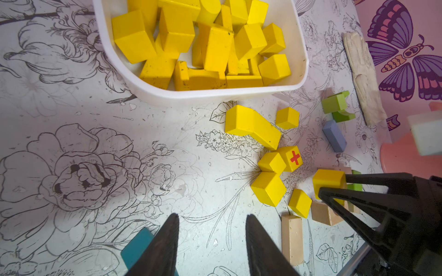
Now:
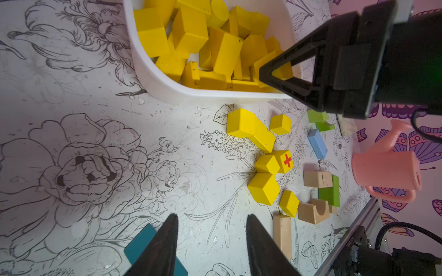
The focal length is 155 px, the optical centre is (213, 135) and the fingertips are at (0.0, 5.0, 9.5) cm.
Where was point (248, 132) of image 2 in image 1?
[246, 130]
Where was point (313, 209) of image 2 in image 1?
[328, 209]
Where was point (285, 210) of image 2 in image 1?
[295, 210]
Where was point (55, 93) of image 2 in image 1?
[49, 107]
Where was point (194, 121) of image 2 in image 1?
[189, 122]
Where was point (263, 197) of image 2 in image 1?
[266, 197]
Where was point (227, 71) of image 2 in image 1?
[220, 67]
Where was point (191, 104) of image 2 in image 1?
[185, 105]
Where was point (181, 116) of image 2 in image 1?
[175, 118]
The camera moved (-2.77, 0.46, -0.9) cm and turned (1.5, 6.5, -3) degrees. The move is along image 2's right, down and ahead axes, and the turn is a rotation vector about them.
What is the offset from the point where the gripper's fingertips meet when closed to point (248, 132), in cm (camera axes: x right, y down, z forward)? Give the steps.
In image 1: (246, 130)
Lens distortion: small
With the camera's turn undone = (246, 130) rotated by (-1.5, -6.5, 3) degrees = (228, 135)
Shift in x = 228 - 248 = -20 px
Pixels from centre = 228 - 213 = 15 px
Depth = (focal length * move right - pixels from centre * move ahead) / shift = (155 * (-2.77) - 15 * (-0.9)) / (-20) = (-429.35 - (-13.5)) / (-20) = -415.85 / (-20) = 20.8 cm
Right of the camera = (x - centre x) * depth / focal length = (248 - 213) * 20.8 / 155 = 4.7 cm
Down from the camera = (y - centre y) * depth / focal length = (132 - 135) * 20.8 / 155 = -0.4 cm
From the fingertips = (right, down, depth) - fingertips = (4.7, -0.4, 20.8) - (0.0, 5.0, 9.5) = (4.7, -5.4, 11.3) cm
Between the fingers? no
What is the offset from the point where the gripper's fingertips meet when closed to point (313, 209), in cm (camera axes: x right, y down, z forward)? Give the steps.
In image 1: (328, 209)
Lens distortion: small
With the camera's turn undone = (328, 209) rotated by (-1.5, -6.5, 3) degrees = (300, 214)
Shift in x = 300 - 313 = -13 px
Pixels from centre = 300 - 213 = 87 px
Depth = (focal length * move right - pixels from centre * move ahead) / shift = (155 * (-2.77) - 87 * (-0.9)) / (-13) = (-429.35 - (-78.3)) / (-13) = -351.05 / (-13) = 27.0 cm
Right of the camera ~ 17.4 cm
Down from the camera ~ 12.2 cm
From the fingertips = (right, down, depth) - fingertips = (17.4, 12.2, 27.0) - (0.0, 5.0, 9.5) = (17.4, 7.2, 17.5) cm
Between the fingers? no
